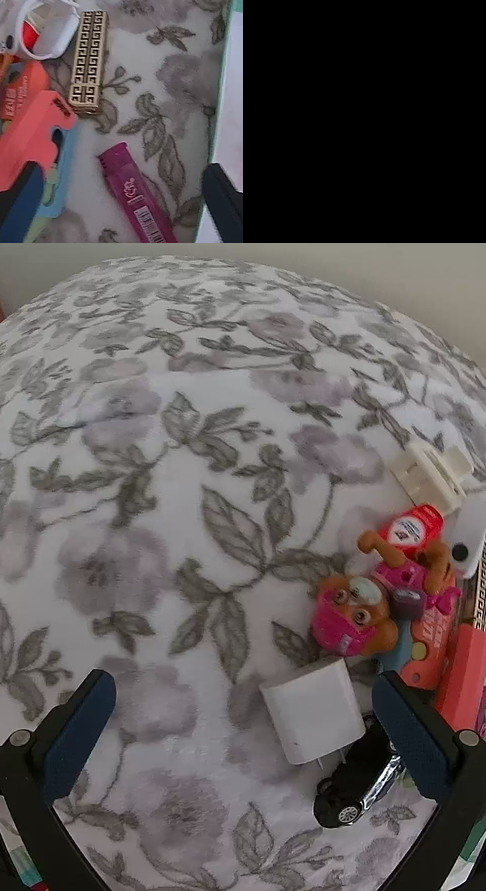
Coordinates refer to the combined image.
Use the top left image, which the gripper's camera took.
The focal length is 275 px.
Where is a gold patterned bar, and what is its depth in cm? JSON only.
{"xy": [91, 63], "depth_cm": 19.2}
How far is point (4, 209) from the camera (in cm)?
7.8
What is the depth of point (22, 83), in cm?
18.5
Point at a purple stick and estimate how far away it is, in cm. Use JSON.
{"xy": [138, 206], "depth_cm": 15.5}
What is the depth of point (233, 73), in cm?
18.8
